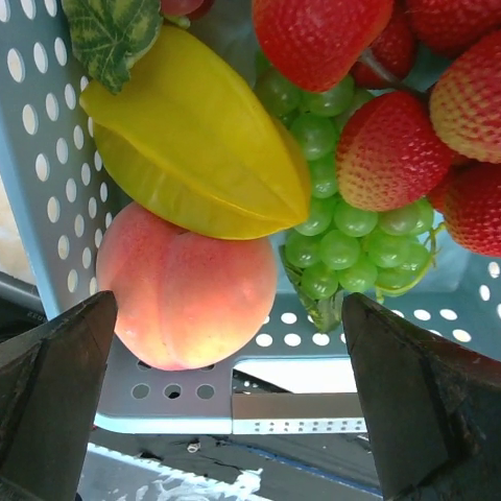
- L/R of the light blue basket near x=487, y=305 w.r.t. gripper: Right
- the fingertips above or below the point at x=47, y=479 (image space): Above
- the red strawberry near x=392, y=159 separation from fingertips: 0.073 m
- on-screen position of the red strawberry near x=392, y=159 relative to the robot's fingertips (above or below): Above
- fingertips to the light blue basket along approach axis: 0.034 m
